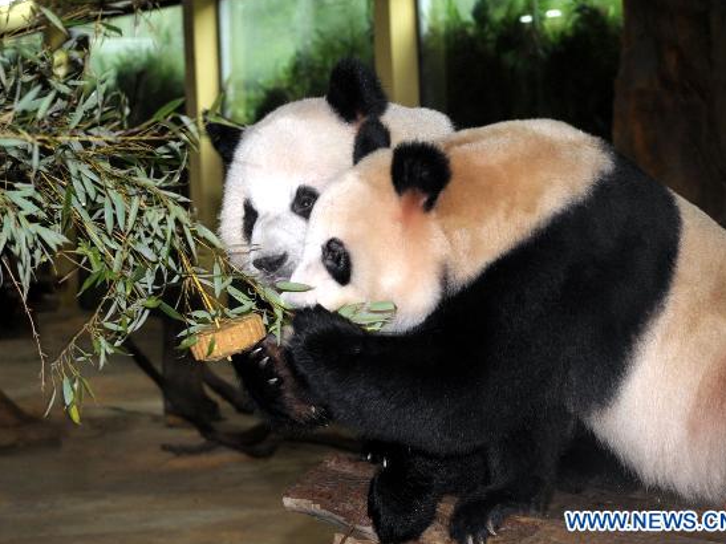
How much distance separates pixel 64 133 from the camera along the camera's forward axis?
215 centimetres

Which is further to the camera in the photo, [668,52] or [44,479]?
[44,479]

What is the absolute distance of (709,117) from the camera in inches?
228

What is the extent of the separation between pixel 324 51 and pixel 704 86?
4.53 metres

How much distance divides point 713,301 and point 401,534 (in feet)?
2.96

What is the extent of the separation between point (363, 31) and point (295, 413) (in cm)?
704

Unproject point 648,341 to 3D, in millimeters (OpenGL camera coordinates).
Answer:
(612, -149, -2370)

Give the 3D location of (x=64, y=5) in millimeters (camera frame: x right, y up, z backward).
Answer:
(-617, 550, -2302)

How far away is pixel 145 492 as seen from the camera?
7149mm

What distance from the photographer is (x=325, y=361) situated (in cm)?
233

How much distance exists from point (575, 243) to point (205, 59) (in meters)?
9.17

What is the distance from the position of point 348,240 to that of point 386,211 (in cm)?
10

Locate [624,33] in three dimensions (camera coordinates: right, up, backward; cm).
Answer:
(143, 130, -606)

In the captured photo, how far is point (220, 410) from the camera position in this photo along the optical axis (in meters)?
9.24

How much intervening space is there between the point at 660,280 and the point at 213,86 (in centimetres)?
917

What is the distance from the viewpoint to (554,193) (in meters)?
2.24

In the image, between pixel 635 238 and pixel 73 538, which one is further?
pixel 73 538

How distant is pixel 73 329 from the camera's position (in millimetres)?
11862

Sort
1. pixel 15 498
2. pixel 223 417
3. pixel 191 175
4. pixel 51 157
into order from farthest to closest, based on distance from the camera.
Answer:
pixel 191 175, pixel 223 417, pixel 15 498, pixel 51 157

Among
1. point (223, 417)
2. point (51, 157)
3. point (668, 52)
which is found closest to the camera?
point (51, 157)

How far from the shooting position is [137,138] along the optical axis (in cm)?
215

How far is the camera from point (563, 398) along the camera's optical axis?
7.72ft
